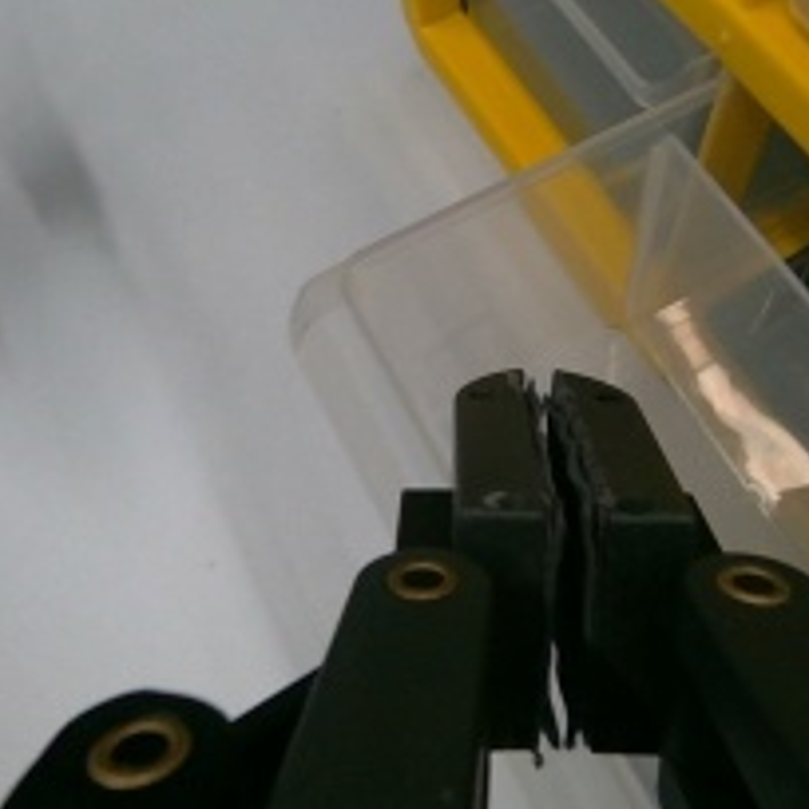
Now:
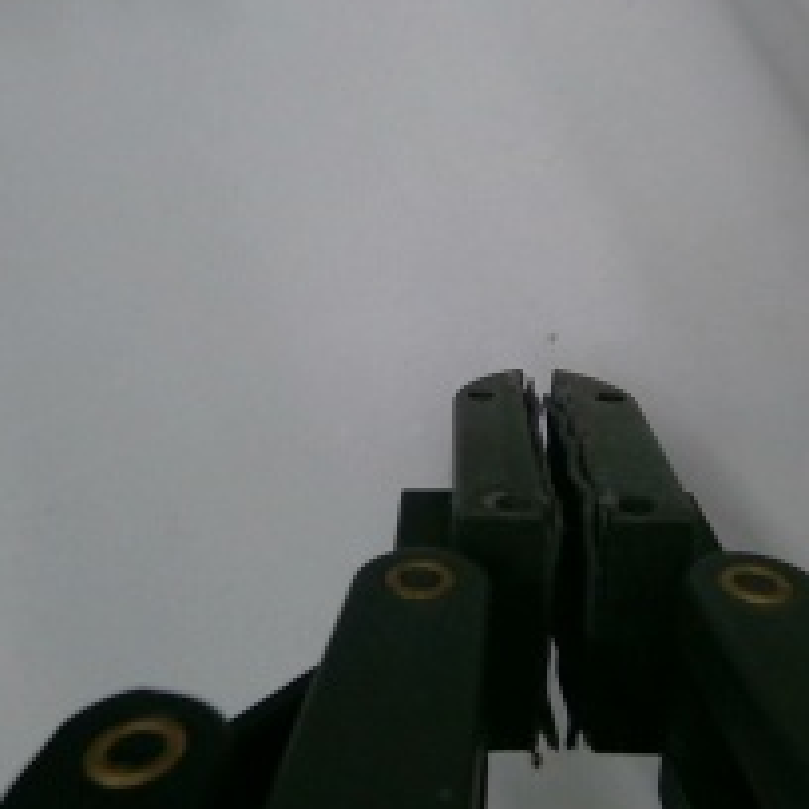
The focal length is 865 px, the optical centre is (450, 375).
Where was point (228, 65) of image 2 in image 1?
out of view
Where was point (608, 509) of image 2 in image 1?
on the gripper
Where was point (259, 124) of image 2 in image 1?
out of view
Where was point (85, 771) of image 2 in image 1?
on the gripper
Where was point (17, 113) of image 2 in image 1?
out of view
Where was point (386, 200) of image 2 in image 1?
hidden
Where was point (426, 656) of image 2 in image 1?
on the gripper
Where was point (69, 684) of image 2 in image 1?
out of view
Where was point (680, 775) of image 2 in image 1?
on the gripper
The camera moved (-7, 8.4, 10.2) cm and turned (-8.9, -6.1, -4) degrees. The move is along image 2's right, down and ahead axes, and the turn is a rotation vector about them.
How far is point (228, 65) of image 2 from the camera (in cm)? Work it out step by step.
In image 1: out of view, so can't triangulate
Depth: about 15.2 cm
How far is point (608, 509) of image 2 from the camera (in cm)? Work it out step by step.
In image 1: it moves with the camera, so can't triangulate
Depth: about 7.5 cm
